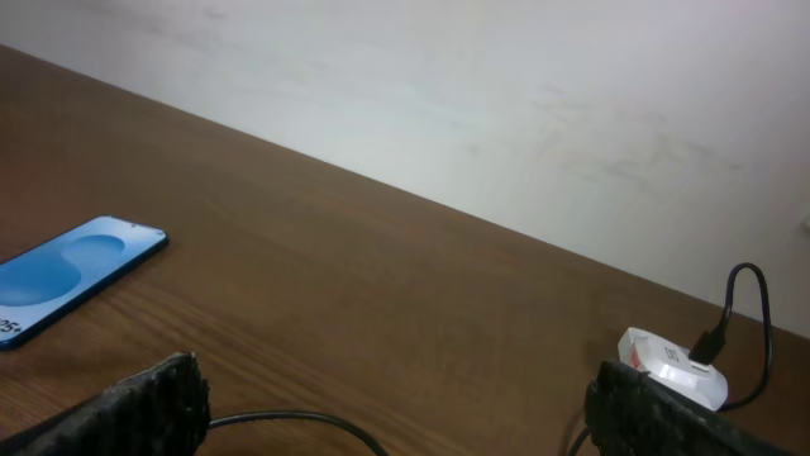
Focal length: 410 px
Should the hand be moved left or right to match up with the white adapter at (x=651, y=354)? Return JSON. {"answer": "right"}
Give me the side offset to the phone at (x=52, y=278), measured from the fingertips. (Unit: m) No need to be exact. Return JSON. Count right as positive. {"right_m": -0.27}
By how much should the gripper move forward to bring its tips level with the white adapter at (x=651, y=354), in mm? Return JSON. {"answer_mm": 192}
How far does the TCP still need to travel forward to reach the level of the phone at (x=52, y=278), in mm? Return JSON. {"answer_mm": 197}
